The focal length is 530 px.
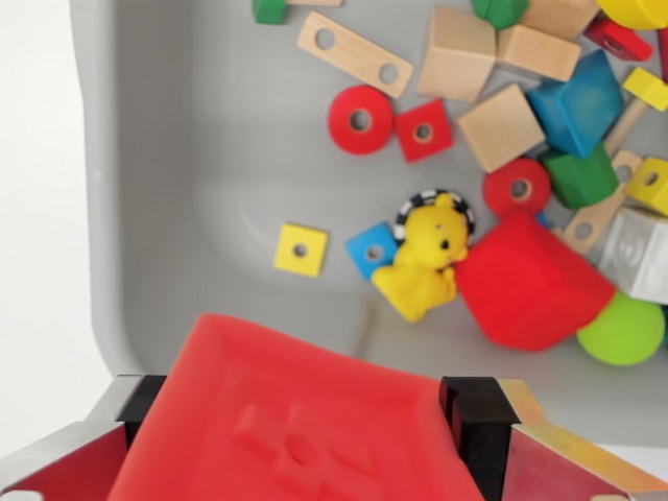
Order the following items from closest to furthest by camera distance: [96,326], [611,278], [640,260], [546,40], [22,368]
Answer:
[96,326]
[546,40]
[640,260]
[611,278]
[22,368]

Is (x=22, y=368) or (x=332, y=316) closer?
(x=332, y=316)

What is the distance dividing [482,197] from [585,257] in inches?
3.76

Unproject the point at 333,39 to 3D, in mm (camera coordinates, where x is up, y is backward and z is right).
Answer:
(144, -366, 3)

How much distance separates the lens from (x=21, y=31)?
376 millimetres

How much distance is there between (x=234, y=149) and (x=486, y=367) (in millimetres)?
238

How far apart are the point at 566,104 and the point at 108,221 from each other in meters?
0.275

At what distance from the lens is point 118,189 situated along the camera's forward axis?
0.291 metres

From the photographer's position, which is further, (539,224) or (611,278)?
(611,278)

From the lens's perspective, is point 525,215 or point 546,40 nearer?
point 546,40

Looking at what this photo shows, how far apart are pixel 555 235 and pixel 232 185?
0.238m

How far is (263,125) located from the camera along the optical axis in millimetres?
383

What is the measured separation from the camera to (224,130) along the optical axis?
0.379 m

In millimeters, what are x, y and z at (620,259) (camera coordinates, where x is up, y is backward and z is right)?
(-5, -387, 210)

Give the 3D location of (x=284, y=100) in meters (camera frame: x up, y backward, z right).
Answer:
(0.106, -0.379, -0.032)

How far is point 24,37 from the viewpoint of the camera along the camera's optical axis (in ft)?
1.236

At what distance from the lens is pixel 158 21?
0.312 metres

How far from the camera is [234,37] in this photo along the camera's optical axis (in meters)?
0.362

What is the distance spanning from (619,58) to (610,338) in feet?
0.640

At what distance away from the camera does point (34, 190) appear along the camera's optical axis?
0.412 m

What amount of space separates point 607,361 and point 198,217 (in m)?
0.314

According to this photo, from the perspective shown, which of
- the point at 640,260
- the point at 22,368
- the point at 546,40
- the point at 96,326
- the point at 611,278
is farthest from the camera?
the point at 22,368

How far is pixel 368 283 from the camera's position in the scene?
41.8 centimetres
